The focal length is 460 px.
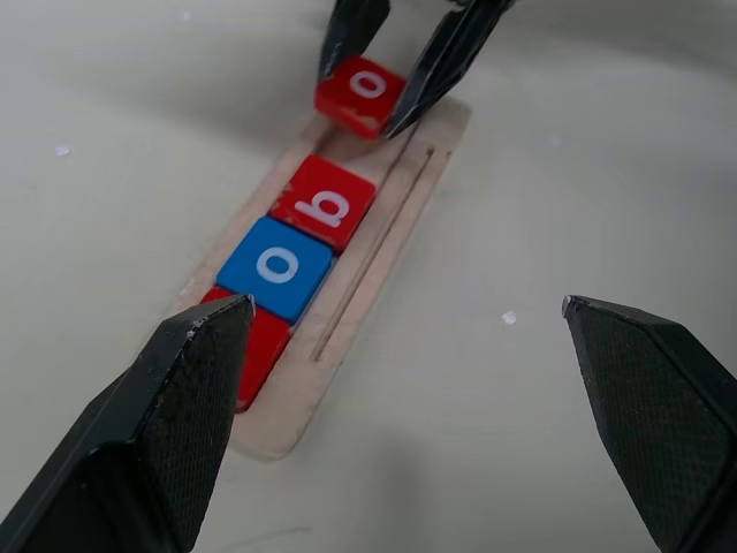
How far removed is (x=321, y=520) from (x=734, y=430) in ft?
0.329

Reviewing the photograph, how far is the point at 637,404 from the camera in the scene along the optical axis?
0.075 meters

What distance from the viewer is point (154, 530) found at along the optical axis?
0.202 ft

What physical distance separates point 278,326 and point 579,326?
88 millimetres

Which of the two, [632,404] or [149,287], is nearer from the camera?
[632,404]

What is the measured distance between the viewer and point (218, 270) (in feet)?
0.495

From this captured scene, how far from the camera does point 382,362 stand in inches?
5.65

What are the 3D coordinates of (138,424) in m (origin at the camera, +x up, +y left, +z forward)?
(-0.018, 0.029, 0.056)

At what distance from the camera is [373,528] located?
124 mm

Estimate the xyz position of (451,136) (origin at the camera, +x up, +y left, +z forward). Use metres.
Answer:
(0.057, -0.034, 0.182)

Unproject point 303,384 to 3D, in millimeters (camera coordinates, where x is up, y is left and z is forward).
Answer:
(-33, 20, 140)

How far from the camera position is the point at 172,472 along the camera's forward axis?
0.206 feet

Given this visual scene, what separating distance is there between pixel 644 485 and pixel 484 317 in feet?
0.273

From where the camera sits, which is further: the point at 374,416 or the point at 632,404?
the point at 374,416

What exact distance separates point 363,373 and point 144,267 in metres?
0.082

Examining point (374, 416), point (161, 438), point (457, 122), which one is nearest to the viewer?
point (161, 438)

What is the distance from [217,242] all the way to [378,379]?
72mm

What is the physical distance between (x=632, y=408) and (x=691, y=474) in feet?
0.048

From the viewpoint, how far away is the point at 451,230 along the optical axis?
0.546ft

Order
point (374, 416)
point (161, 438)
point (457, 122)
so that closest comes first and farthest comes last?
point (161, 438) < point (374, 416) < point (457, 122)

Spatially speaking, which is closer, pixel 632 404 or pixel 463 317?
pixel 632 404

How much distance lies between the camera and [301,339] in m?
0.145

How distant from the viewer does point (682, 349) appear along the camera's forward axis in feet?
0.224
